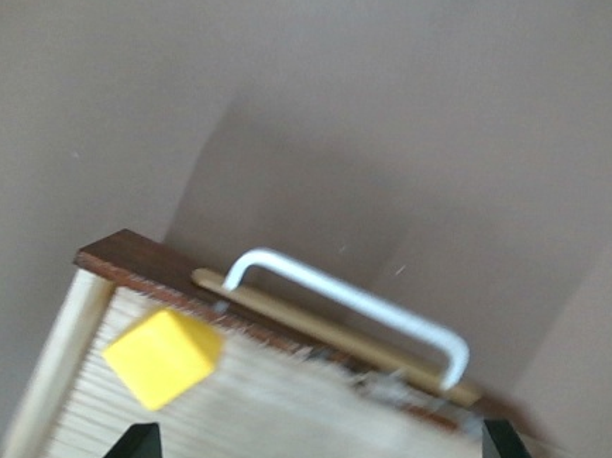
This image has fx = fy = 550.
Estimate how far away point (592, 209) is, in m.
0.475
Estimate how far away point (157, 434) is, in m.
0.149
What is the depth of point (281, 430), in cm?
39.3
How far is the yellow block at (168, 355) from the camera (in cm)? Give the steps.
True size ≈ 5.1 cm
Endpoints: (139, 320), (193, 385)
Apparent size = √((193 - 139)² + (385 - 320)²) = 85 px
Depth = focal length · true size / apparent size = 550 · 5.1 / 85 = 33.0 cm
